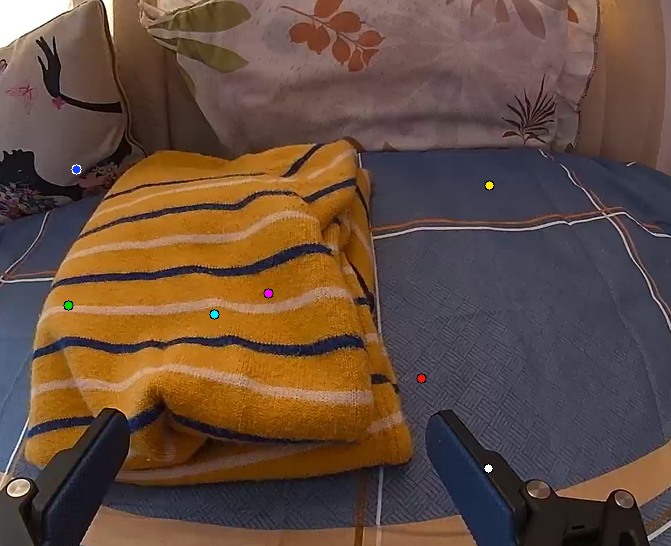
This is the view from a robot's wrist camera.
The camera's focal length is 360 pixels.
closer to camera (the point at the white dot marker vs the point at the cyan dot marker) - the point at the white dot marker
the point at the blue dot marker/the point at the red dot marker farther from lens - the point at the blue dot marker
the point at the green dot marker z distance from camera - 5.9 in
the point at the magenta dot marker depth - 6.2 in
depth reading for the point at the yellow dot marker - 12.2 in
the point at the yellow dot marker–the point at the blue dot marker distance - 17.9 in
